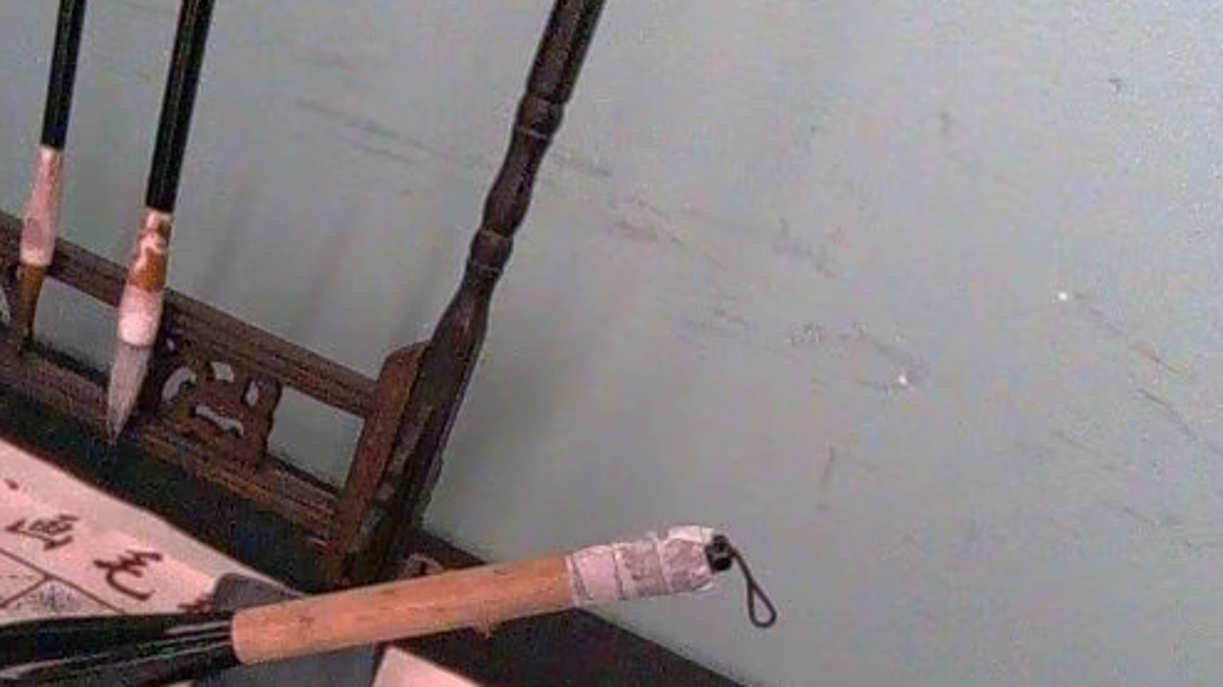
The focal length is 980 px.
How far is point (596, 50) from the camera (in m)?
0.370
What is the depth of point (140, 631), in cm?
23.5
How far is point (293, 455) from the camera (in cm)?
46.2
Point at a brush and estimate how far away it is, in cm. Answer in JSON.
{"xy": [145, 276], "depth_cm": 30.3}
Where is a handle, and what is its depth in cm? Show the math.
Pixel: (668, 561)
Endpoints: (235, 634), (707, 555)
Size in the image = √((707 − 235)² + (634 − 555)²) = 479 px
Actual size ≈ 11.0 cm
Distance = focal length × actual size ÷ size in the image = 980 × 11.0 ÷ 479 = 22.5 cm
